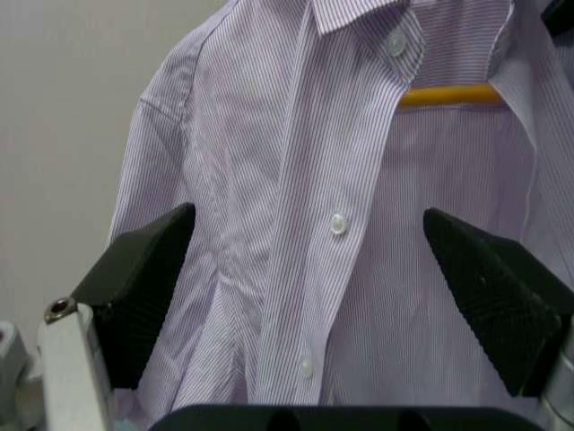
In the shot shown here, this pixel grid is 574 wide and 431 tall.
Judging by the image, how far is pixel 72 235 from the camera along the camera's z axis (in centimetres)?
55.2

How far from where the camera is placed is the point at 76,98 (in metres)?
0.541

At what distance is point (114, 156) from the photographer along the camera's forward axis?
1.835ft

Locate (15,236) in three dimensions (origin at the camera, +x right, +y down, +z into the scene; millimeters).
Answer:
(-501, 26, 539)

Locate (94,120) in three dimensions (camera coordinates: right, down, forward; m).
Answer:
(-0.361, -0.139, 0.549)

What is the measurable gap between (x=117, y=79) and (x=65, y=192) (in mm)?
188

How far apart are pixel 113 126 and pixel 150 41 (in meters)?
0.140

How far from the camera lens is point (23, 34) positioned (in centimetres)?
52.1

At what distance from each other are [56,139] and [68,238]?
14.1 centimetres

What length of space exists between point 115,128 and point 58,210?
0.512 feet

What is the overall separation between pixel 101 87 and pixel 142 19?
123 mm

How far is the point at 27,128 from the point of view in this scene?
0.532 m

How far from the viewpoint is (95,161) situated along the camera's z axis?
21.80 inches

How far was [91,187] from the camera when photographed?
553mm

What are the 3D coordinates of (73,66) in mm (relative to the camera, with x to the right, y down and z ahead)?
(-393, -211, 537)

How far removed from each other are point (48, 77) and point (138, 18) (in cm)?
18.3

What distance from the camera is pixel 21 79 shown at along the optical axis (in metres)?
0.525

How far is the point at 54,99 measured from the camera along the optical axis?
0.535 meters
